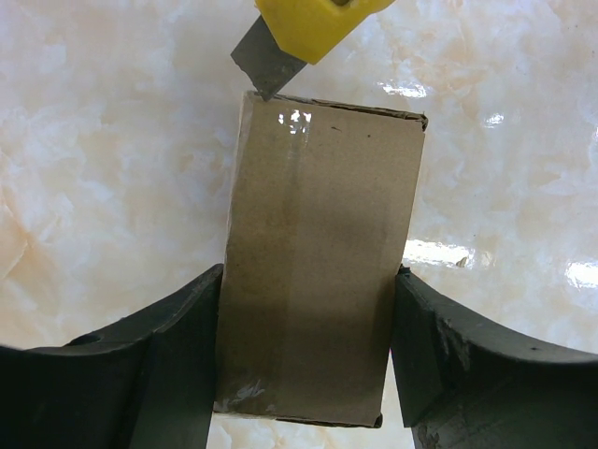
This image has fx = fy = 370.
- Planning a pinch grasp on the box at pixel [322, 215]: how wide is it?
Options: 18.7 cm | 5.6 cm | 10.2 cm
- 5.6 cm
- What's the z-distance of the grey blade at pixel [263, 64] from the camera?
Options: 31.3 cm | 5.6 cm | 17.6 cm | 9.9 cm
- 9.9 cm
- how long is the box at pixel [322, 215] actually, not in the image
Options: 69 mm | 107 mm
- 107 mm
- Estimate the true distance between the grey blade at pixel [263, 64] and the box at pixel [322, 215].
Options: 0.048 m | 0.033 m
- 0.048 m
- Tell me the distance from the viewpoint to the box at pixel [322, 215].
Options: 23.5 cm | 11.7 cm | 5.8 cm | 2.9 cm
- 11.7 cm
